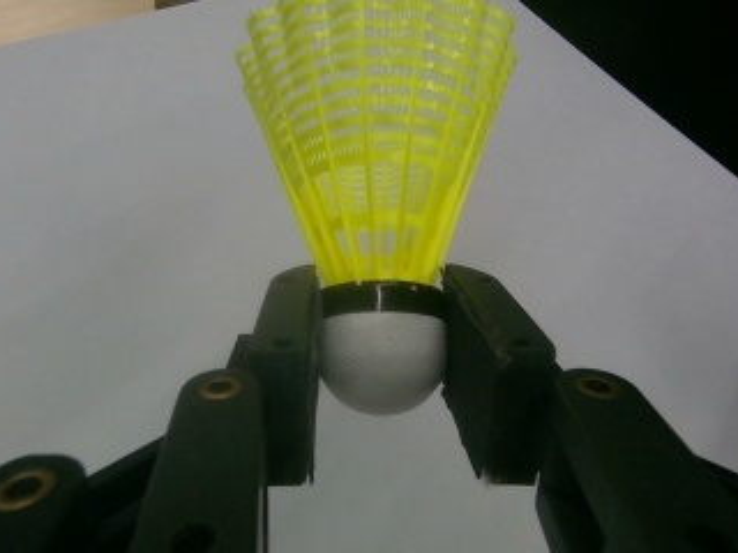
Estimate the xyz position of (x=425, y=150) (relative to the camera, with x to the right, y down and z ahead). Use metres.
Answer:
(0.009, -0.022, 0.087)

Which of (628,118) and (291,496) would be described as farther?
(628,118)

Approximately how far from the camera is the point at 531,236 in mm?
297

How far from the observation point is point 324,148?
8.5cm

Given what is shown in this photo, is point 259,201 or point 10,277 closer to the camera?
point 10,277

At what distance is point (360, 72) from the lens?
0.083 metres

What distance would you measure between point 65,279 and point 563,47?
404 mm

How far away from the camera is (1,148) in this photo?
0.215 meters

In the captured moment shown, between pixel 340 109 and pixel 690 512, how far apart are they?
70 millimetres

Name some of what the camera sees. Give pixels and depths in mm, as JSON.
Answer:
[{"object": "yellow skirt", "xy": [379, 139], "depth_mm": 85}]

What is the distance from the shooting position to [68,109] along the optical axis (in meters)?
0.237

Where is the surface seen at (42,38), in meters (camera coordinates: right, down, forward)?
(-0.174, -0.127, 0.252)

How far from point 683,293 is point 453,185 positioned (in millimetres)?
286

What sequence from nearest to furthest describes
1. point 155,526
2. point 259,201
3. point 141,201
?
point 155,526, point 141,201, point 259,201

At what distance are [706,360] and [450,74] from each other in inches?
11.10

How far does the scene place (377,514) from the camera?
0.635 feet

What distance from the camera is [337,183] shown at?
86 mm

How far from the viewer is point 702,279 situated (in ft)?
1.069
